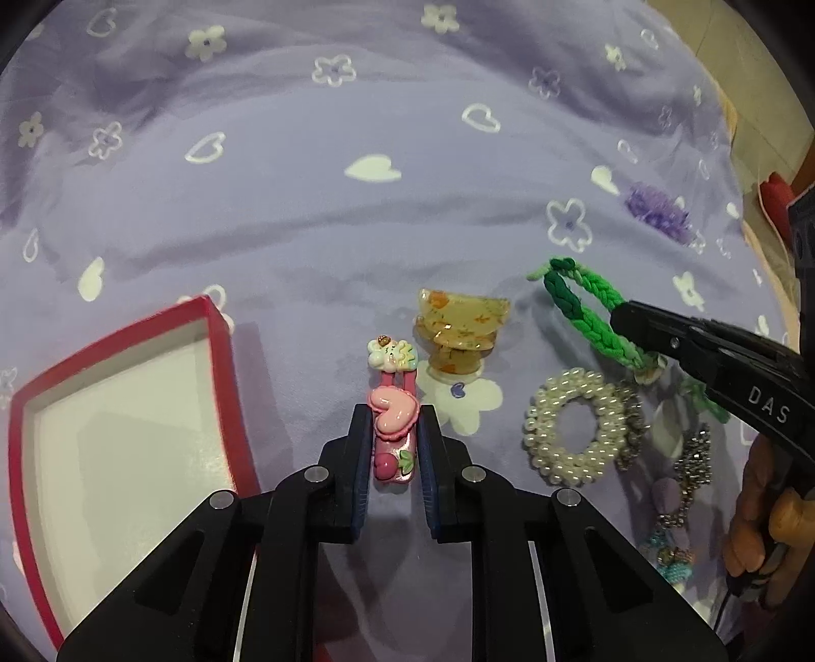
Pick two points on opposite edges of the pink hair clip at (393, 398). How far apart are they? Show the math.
Actual size ≈ 5.7 cm
Endpoints: (393, 341), (393, 482)
Size in the image = 482 - 341 = 141 px
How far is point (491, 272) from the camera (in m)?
0.169
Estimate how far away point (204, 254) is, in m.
0.169
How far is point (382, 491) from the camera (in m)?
0.121
